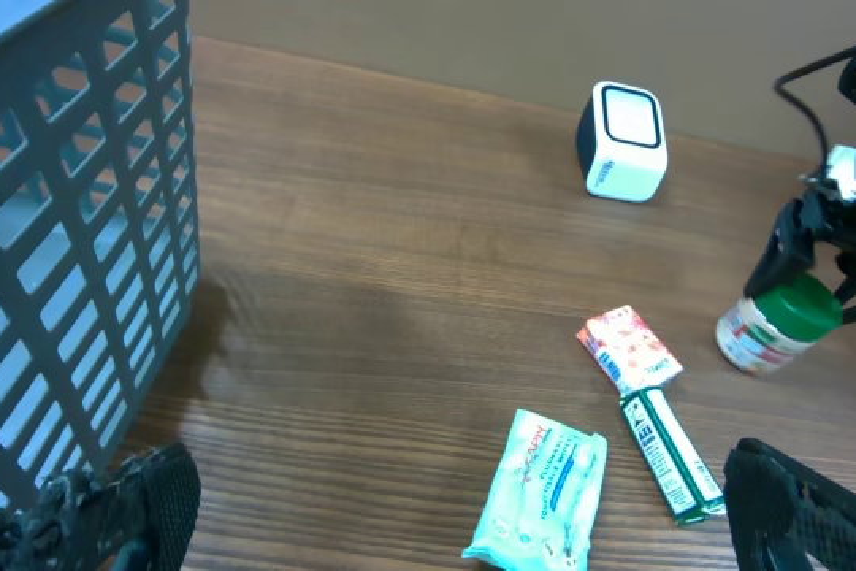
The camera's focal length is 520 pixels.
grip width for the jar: 5.8 centimeters.
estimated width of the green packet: 3.4 centimeters.
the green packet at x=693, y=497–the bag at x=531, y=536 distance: 12.6 centimeters.
